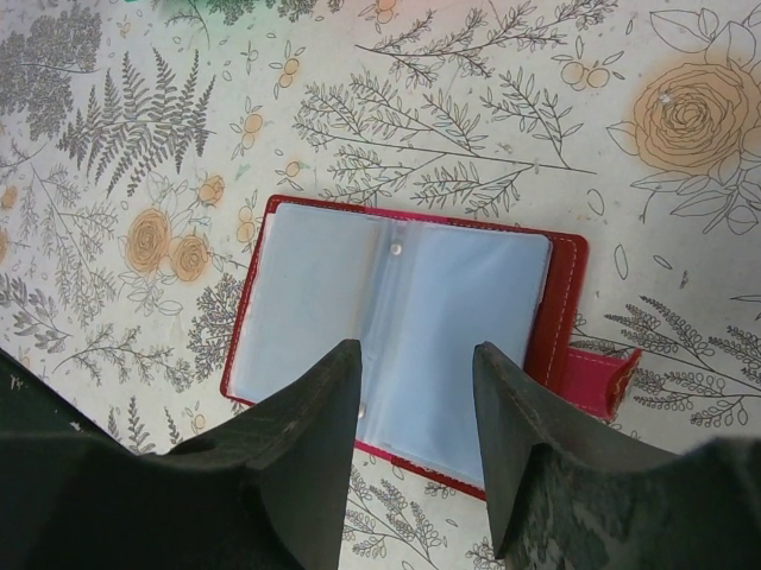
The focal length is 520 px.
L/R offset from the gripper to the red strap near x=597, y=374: 6 centimeters to the right
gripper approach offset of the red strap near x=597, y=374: 1 centimeter
